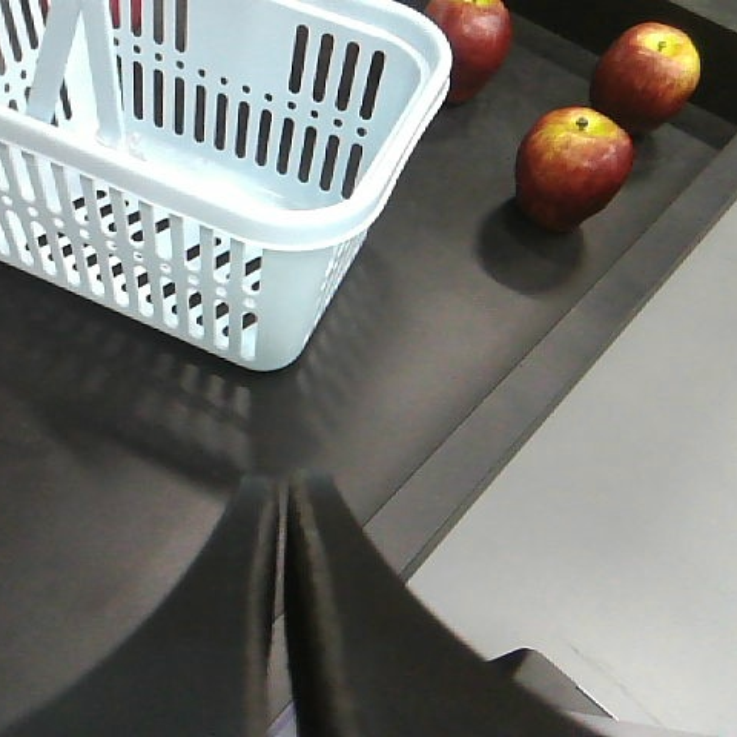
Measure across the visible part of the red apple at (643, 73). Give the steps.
Physical span ≈ 7.0 cm
Opposite edges: (610, 48), (683, 103)
Span in the image = √((683 − 610)² + (103 − 48)²) = 91 px
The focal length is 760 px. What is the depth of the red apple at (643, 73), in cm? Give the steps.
Distance from the camera = focal length × physical span ÷ span in the image = 760 × 7.0 ÷ 91 = 58.5 cm
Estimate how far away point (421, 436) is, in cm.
44.2
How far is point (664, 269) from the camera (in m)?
0.439
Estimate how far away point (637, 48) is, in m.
0.577
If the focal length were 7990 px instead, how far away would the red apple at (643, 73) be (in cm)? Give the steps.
Distance from the camera = focal length × physical span ÷ span in the image = 7990 × 7.0 ÷ 91 = 614.6 cm
